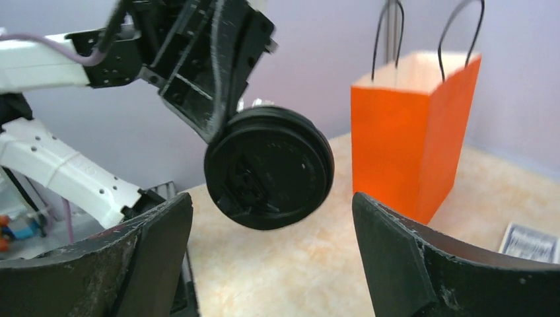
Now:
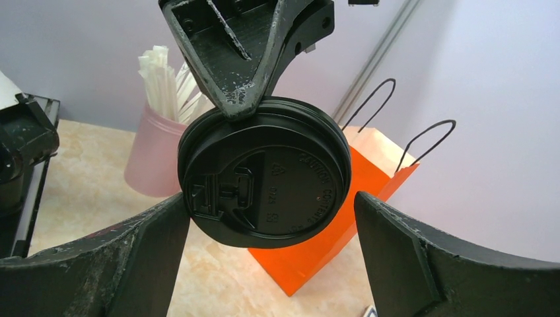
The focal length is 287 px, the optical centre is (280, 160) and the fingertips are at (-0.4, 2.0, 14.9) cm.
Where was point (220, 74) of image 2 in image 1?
[200, 119]
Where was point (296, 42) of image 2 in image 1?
[246, 59]
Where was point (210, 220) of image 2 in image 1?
[243, 216]
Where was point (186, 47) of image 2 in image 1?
[177, 114]
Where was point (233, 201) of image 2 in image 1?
[250, 196]
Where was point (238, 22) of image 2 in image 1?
[204, 73]
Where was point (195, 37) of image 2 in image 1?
[185, 102]
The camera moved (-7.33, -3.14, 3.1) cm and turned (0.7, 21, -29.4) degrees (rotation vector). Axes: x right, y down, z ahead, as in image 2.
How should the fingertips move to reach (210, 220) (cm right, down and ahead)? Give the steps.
Match in image 1: (243, 216)
Lens distortion: small
With the camera's turn undone = (243, 216) rotated by (-0.7, -21, 29.4) degrees = (101, 169)
Shift in x = 101 − 210 = -109 px
Pixels from centre = 101 − 280 = -179 px
Depth = (focal length × move right − pixels from centre × move ahead) ÷ shift = (287 × (-7.33) − (-179) × 3.1) ÷ (-109) = (-2103.71 − (-554.9)) ÷ (-109) = -1548.81 ÷ (-109) = 14.2 cm
Right of the camera = (x − centre x) × depth ÷ focal length = (210 − 280) × 14.2 ÷ 287 = -3.5 cm
Down from the camera = (y − centre y) × depth ÷ focal length = (220 − 160) × 14.2 ÷ 287 = 3.0 cm
Offset = (right, down, depth) − fingertips = (-3.5, 3.0, 14.2) − (-0.4, 2.0, 14.9) = (-3.1, 1.0, -0.7) cm
Between the fingers? maybe
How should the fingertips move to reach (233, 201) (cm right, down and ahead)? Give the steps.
Match in image 1: (250, 196)
Lens distortion: small
With the camera's turn undone = (250, 196) rotated by (-0.7, -21, 29.4) degrees = (121, 153)
Shift in x = 121 − 233 = -112 px
Pixels from centre = 121 − 280 = -159 px
Depth = (focal length × move right − pixels from centre × move ahead) ÷ shift = (287 × (-7.33) − (-159) × 3.1) ÷ (-112) = (-2103.71 − (-492.9)) ÷ (-112) = -1610.81 ÷ (-112) = 14.4 cm
Right of the camera = (x − centre x) × depth ÷ focal length = (233 − 280) × 14.4 ÷ 287 = -2.4 cm
Down from the camera = (y − centre y) × depth ÷ focal length = (201 − 160) × 14.4 ÷ 287 = 2.1 cm
Offset = (right, down, depth) − fingertips = (-2.4, 2.1, 14.4) − (-0.4, 2.0, 14.9) = (-2.0, 0.1, -0.5) cm
Between the fingers? yes
